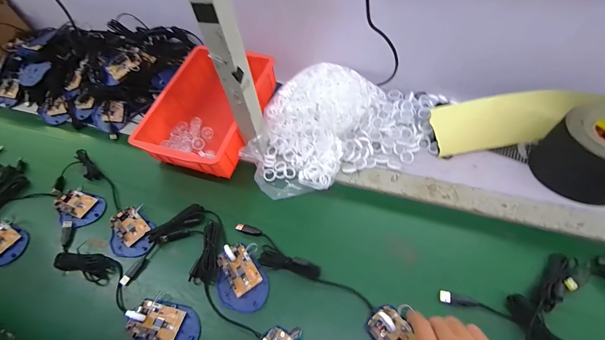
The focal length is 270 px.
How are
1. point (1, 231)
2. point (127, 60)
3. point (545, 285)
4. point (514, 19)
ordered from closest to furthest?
1. point (545, 285)
2. point (1, 231)
3. point (514, 19)
4. point (127, 60)

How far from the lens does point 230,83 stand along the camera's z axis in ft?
1.403

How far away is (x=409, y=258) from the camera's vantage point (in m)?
0.424

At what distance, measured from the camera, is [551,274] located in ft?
1.231

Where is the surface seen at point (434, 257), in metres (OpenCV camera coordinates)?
(0.201, 0.133, 0.404)

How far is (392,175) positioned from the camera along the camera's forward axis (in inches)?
20.52

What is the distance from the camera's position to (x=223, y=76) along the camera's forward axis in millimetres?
426

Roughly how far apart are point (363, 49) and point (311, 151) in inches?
14.01

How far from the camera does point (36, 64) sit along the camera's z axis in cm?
75.9

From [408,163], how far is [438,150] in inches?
2.60

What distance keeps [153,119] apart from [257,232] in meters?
0.333

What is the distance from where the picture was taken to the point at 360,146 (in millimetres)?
556

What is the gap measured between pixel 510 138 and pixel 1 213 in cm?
107.0

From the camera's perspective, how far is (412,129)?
0.565 meters

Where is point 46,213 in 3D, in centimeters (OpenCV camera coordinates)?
(-52.9, 8.9, 55.0)

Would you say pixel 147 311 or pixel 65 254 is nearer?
pixel 147 311

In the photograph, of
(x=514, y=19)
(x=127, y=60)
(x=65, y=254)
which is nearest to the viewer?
(x=65, y=254)

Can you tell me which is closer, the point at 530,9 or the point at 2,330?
the point at 2,330

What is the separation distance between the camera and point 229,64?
1.301 ft

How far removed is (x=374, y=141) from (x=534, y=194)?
11.53 inches

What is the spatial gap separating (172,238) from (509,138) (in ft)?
2.178

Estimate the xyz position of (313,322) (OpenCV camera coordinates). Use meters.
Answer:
(0.015, 0.221, 0.385)
